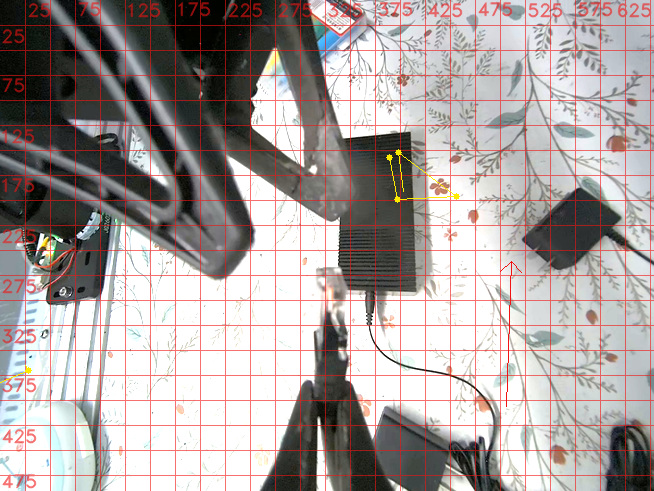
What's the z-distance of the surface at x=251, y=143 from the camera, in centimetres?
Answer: 10.7
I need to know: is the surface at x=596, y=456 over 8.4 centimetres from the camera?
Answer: Yes
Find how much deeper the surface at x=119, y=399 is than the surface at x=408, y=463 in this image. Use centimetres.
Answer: 9.0
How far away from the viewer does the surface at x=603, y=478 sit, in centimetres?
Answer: 18.9
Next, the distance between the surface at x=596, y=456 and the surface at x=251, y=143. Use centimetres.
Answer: 29.1
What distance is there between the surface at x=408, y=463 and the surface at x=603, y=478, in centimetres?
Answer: 13.1
